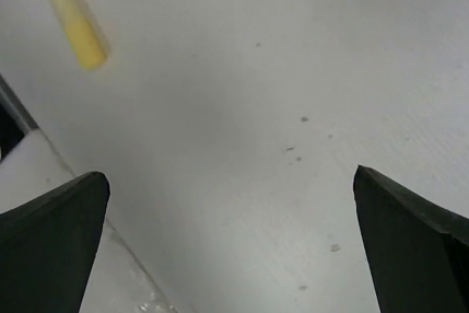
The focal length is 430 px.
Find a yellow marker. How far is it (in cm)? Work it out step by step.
Pixel: (83, 34)
Opposite edges: (59, 18), (84, 5)
Size in pixels = √((84 - 59)² + (18 - 5)²) = 28 px
Actual size ≈ 2.4 cm
Distance = focal length × actual size / size in pixels = 430 × 2.4 / 28 = 36.9 cm
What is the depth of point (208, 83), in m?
0.366
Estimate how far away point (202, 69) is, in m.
0.366
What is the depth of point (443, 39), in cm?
31.3
